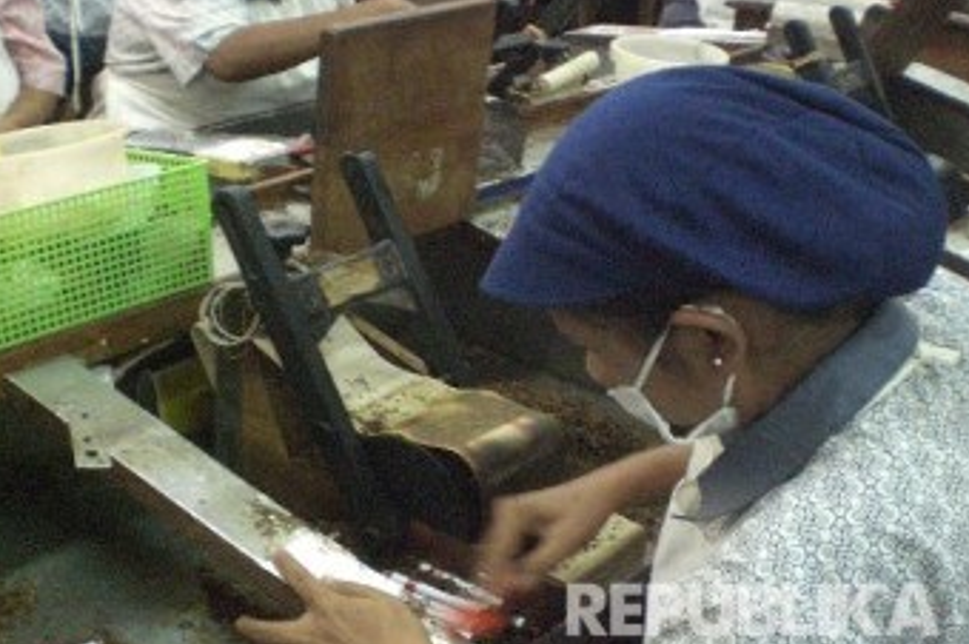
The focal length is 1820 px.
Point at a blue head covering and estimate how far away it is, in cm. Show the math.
Pixel: (722, 200)
Endpoints: (517, 217), (939, 189)
Size in pixels = sqrt((939 - 517)^2 + (217 - 189)^2) = 423 px
Actual size: about 26.1 cm
Distance = focal length * actual size / size in pixels = 1820 * 26.1 / 423 = 112.3 cm
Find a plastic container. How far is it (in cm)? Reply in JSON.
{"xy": [38, 166], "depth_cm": 146.5}
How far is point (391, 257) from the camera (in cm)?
160.1
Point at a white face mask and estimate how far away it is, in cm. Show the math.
Pixel: (656, 420)
Endpoints: (611, 388), (733, 426)
Size in pixels = sqrt((733 - 611)^2 + (426 - 388)^2) = 128 px
Actual size: about 9.0 cm
Distance = focal length * actual size / size in pixels = 1820 * 9.0 / 128 = 128.0 cm
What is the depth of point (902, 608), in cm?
114.6
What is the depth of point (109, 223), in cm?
153.3
